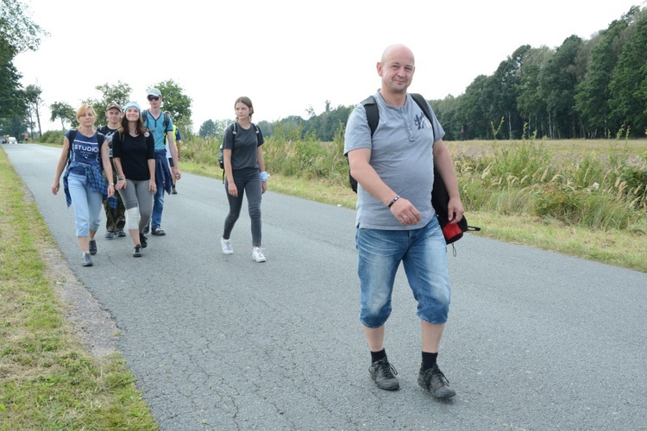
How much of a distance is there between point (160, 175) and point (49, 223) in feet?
7.46

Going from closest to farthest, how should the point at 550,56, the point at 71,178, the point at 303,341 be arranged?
the point at 303,341 → the point at 71,178 → the point at 550,56

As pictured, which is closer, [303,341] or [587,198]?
[303,341]

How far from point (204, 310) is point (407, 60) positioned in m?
2.95

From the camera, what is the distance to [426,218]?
10.9 ft

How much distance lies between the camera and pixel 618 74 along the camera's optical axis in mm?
60812

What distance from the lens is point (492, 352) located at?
4039mm

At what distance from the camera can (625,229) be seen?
32.1 feet

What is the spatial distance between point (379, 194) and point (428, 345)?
995mm

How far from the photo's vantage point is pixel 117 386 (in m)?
3.46

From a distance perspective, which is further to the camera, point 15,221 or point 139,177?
point 15,221

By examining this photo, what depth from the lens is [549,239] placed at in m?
8.22

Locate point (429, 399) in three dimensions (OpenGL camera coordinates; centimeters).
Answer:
(61, -107, -332)

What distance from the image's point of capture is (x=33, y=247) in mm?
7324

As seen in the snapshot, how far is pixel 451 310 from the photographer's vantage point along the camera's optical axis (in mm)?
5004

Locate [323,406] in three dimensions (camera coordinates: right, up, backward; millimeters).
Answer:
(2, -1079, -3236)

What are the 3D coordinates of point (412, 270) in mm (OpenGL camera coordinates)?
(527, -323, -3379)

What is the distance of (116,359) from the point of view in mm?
3875

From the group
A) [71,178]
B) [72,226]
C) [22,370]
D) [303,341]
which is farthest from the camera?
[72,226]

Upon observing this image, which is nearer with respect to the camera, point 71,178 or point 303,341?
point 303,341

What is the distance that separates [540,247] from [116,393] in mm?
6287

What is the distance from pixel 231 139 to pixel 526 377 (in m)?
4.37

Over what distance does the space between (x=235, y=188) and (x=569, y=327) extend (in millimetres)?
3958
